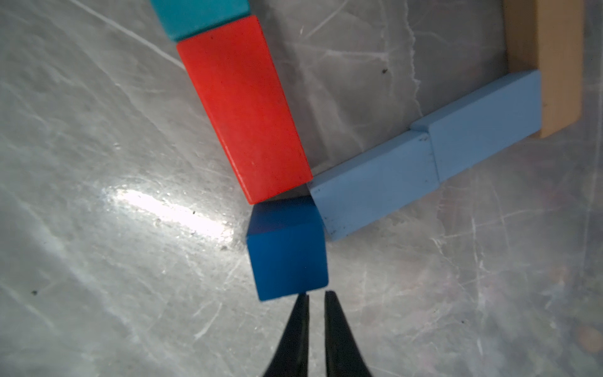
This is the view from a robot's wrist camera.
### Please determine how far apart the tan block @ x=555, y=65 and the red block @ x=245, y=108 are. Report lengths in meters.
0.145 m

### How far off is the tan block @ x=555, y=65 from whoever took this picture, in meters?
0.100 m

### Estimate how far from the lens the red block @ x=245, y=108 is. Report lengths in meters.
0.079 m

### From where the camera stands, is pixel x=63, y=335 or pixel x=100, y=61 closer?
pixel x=100, y=61

### Need depth of the teal block @ x=199, y=16 from the camera. Report lengths in meters.
0.070 m

### Is it pixel x=251, y=105 or pixel x=250, y=272 that's closer to the camera?
pixel x=251, y=105

### Estimate the distance between the camera and the dark blue cube @ x=286, y=251. Report lengths in meters.
0.082 m

### Give me the range from the camera to pixel x=216, y=248. Report lengths in meters.
0.109 m

